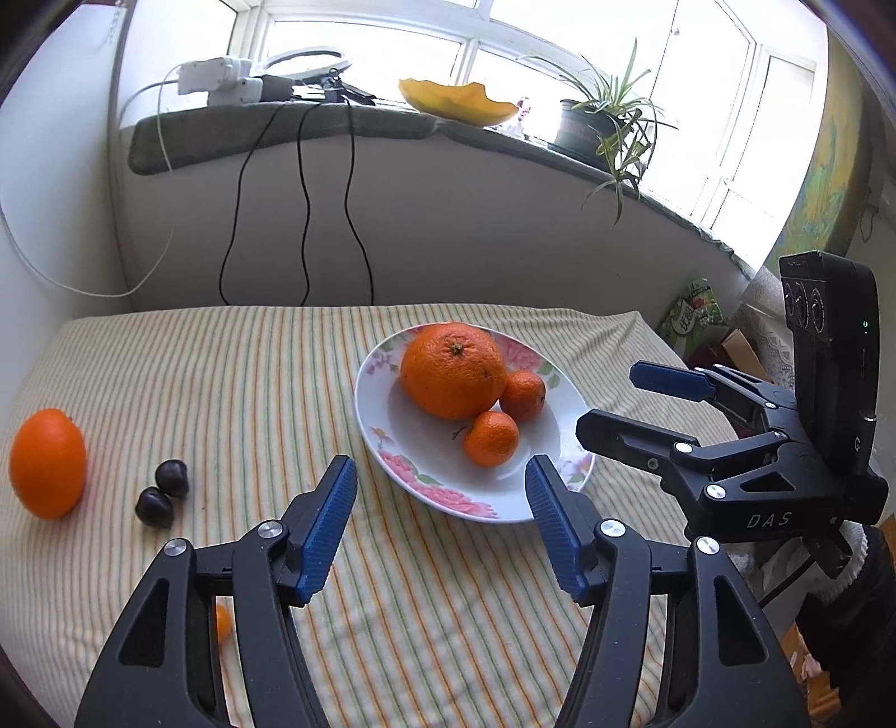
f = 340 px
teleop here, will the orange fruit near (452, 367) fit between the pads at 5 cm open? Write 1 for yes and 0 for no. 0
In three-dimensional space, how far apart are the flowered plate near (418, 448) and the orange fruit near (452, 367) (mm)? Approx. 59 mm.
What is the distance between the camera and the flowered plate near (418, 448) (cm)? Approx. 23 cm.
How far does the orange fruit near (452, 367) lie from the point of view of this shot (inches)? Approx. 9 in.
